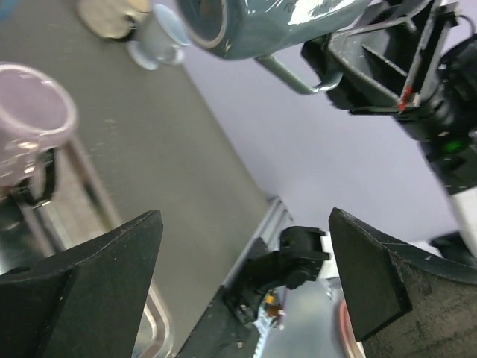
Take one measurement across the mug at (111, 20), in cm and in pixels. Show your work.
Actual size ≈ 9.6 cm
Edges: (83, 20), (141, 20)
Apparent size = 141 - 83 = 58 px
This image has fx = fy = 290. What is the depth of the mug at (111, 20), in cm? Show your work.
Depth = focal length · actual size / apparent size = 290 · 9.6 / 58 = 48.0 cm
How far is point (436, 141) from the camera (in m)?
0.315
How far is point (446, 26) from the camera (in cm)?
23.3
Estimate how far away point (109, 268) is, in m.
0.094
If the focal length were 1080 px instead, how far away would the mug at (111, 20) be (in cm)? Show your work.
Depth = focal length · actual size / apparent size = 1080 · 9.6 / 58 = 178.8 cm
